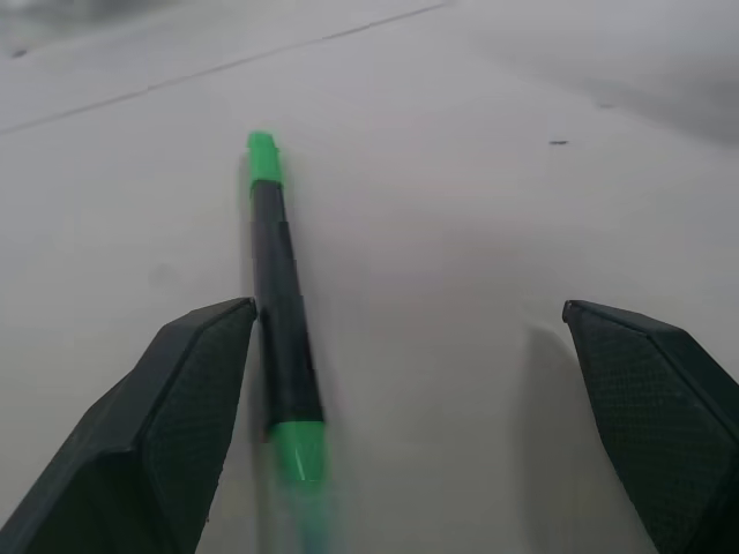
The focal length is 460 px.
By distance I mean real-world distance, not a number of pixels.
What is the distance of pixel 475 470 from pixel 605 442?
26 millimetres

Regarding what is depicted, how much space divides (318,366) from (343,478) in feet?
0.085

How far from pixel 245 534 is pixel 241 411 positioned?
0.025m

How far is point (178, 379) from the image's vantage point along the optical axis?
2.54 inches

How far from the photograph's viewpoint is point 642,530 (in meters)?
0.082

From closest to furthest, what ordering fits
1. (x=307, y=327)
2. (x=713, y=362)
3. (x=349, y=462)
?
(x=713, y=362)
(x=349, y=462)
(x=307, y=327)

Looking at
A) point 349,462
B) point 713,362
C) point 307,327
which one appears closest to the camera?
point 713,362

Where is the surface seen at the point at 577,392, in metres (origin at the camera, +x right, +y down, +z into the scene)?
(0.044, 0.024, 0.098)

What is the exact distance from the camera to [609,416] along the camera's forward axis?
81 millimetres

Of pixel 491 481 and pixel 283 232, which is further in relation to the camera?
pixel 283 232

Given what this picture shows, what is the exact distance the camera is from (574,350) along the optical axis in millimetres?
104

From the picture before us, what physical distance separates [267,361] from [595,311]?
0.223 ft

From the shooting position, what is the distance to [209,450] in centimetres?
7.2

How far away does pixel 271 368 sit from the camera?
0.323ft

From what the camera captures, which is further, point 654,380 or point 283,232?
point 283,232

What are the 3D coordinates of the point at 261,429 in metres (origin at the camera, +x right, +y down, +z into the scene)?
(-0.023, 0.031, 0.097)

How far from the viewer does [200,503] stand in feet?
0.228

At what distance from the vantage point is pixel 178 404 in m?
0.064

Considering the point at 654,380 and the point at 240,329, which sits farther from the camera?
the point at 240,329

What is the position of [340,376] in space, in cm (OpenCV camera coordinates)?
(-0.7, 2.1, 10.1)

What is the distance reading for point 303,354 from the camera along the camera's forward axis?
0.330 ft

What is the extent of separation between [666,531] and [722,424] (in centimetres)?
2.0
